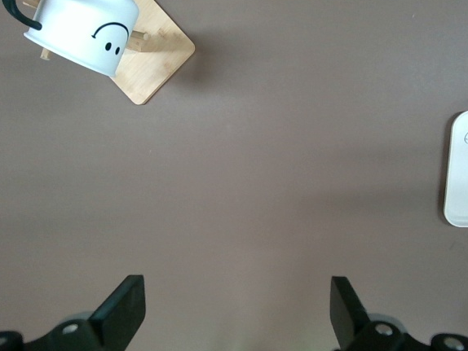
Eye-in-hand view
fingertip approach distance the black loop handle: 5.4 inches
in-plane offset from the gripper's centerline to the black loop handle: left 8.4 inches / up 7.9 inches
